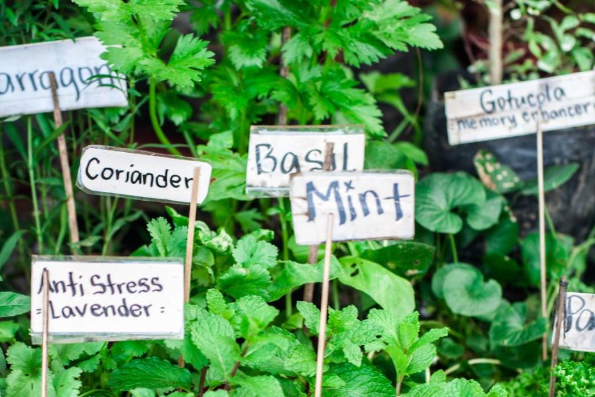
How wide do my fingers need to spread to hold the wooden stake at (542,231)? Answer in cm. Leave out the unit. 0.5
